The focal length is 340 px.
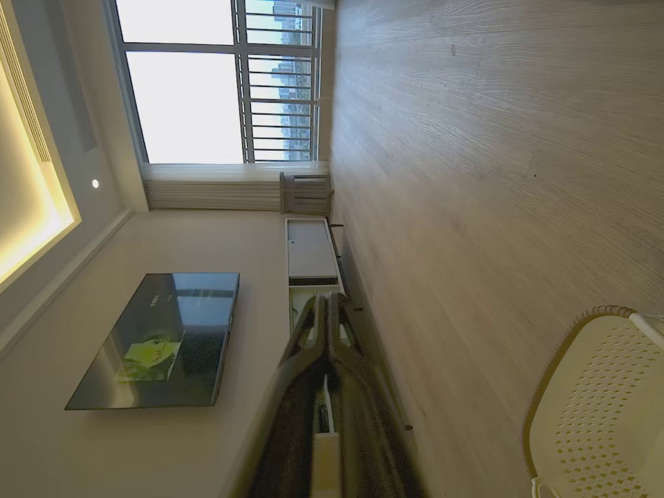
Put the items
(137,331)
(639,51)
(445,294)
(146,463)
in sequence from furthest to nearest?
(137,331), (146,463), (445,294), (639,51)

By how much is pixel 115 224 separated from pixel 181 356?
2.475 m

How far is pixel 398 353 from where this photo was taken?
5.274ft

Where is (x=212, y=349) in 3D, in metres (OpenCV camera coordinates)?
(-0.696, 0.590, 1.990)

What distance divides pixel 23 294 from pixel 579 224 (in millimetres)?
3481

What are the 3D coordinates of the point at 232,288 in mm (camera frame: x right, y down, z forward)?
(-737, 291, 2521)

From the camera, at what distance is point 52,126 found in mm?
3105

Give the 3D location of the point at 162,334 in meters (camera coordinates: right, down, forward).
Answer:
(-1.056, 0.534, 2.110)

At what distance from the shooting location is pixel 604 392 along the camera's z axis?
45.1 centimetres

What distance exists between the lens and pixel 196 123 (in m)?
4.136

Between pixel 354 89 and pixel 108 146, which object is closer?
pixel 354 89

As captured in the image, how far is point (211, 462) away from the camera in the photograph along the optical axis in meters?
1.514

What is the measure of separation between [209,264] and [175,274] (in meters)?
0.323

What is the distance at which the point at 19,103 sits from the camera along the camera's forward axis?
2.790 m

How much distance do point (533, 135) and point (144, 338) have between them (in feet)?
7.308

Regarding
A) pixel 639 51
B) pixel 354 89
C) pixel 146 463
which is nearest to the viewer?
pixel 639 51

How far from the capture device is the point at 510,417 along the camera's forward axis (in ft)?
2.581

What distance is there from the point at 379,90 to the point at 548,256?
4.725 feet

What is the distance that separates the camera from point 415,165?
4.343 feet

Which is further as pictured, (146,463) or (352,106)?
(352,106)

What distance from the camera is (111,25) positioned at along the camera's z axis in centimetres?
349.0

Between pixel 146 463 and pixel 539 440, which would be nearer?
pixel 539 440

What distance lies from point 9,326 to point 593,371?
3.299 meters
